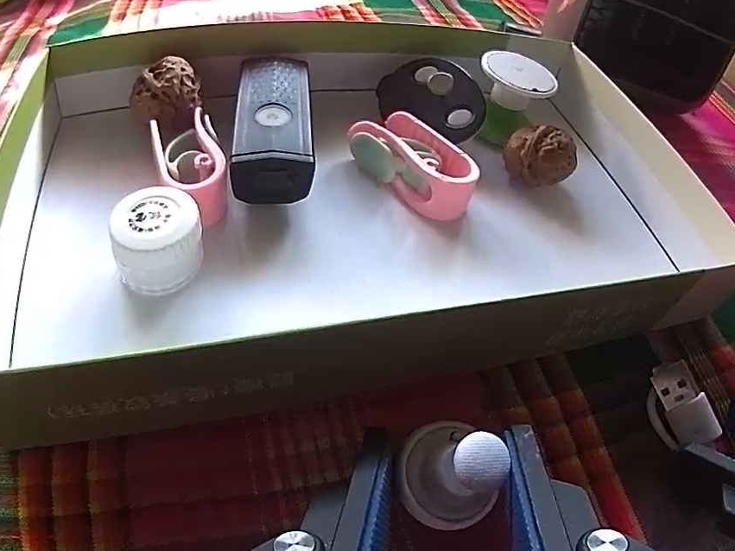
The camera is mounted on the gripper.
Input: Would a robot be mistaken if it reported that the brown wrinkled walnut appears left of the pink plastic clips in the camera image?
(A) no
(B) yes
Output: B
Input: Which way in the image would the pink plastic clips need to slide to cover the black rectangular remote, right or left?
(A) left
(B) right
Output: A
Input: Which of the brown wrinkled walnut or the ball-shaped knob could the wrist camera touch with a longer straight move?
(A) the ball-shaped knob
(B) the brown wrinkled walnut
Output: B
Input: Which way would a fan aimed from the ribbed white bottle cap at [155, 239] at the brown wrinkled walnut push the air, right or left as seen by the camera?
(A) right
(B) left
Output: A
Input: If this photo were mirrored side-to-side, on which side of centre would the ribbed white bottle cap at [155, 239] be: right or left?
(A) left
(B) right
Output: B
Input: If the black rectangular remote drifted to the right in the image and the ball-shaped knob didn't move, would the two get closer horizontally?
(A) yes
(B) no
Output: A
